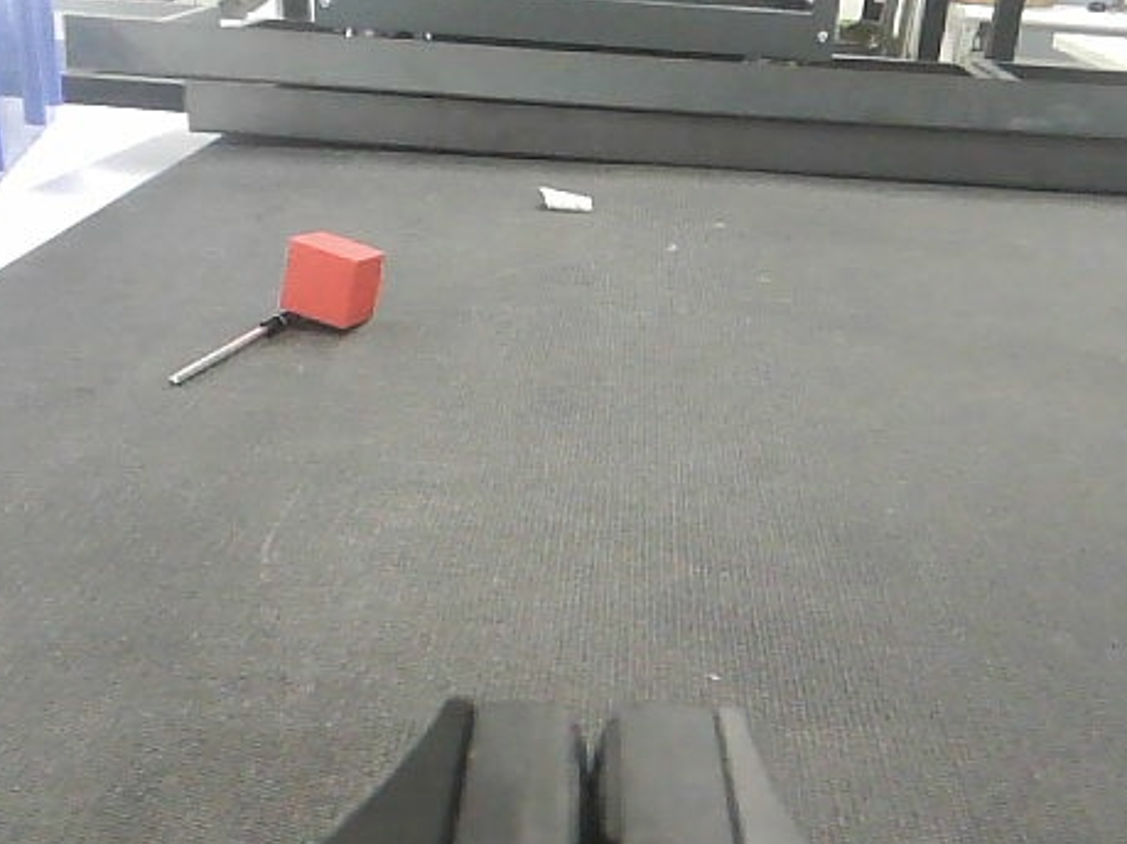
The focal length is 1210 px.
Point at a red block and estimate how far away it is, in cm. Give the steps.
Position in the image: (335, 273)
Endpoints: (288, 269), (376, 291)
Span in pixels = √((376 − 288)² + (291 − 269)²) = 91 px
Actual span ≈ 4.3 cm
Depth = focal length × actual span / span in pixels = 1210 × 4.3 / 91 = 57.2 cm
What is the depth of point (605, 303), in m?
0.66
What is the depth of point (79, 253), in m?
0.70
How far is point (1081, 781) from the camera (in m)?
0.32
